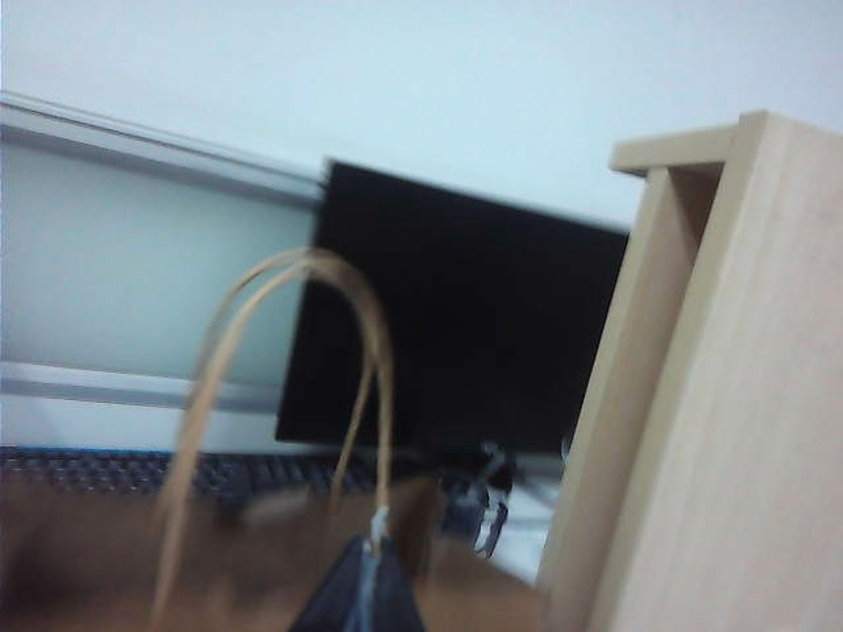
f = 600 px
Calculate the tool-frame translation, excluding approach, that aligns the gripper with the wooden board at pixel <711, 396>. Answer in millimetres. 117 mm to the right, then 62 mm down
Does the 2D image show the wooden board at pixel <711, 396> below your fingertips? no
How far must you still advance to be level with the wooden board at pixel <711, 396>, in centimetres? 12.7 cm
